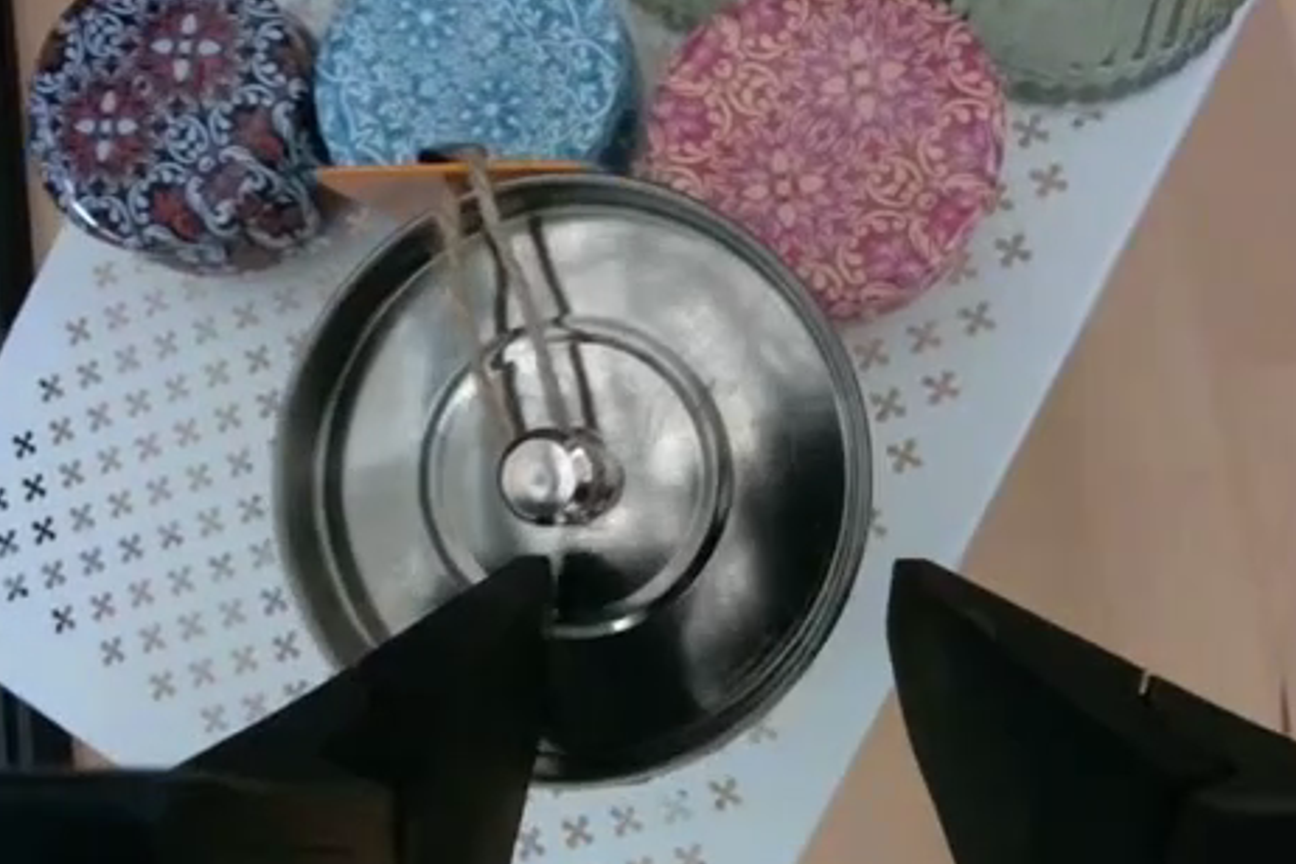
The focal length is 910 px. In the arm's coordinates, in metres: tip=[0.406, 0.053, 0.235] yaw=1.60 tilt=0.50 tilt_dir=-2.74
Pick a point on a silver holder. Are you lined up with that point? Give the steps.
Silver holder: at (568, 458)
Where the gripper would land: (719, 596)
Gap right in the image ≈ -0.016 m
Gap up in the image ≈ 0.017 m
Image right, in the arm's axes = (cos(yaw), sin(yaw)) = (cos(1.60), sin(1.60)) = (-0.029, 1.000)
Image up, in the arm's axes = (-sin(yaw), cos(yaw)) = (-1.000, -0.029)
Move = gap right · image right + gap up · image up = -0.016 · (-0.029, 1.000) + 0.017 · (-1.000, -0.029) = (-0.017, -0.016) m
Target = tip + move = (0.406, 0.053) + (-0.017, -0.016) = (0.389, 0.037) m
Distance to move = √((-0.017)² + (-0.016)²) = 0.023 m
Lined up (within 0.02 m)? 0.023 ≥ 0.02, so no
